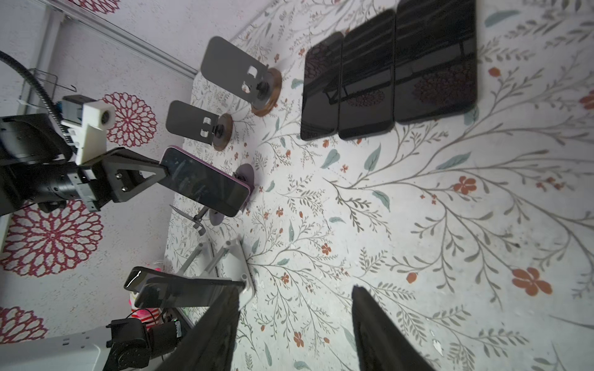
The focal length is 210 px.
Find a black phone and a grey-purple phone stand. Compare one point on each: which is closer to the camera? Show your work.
Black phone: at (436, 26), depth ≈ 21.4 cm
Grey-purple phone stand: at (230, 67), depth ≈ 35.6 cm
Comparison: 21.4 < 35.6
Closer: black phone
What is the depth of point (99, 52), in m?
0.654
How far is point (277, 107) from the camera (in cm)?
39.7
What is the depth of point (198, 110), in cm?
46.7
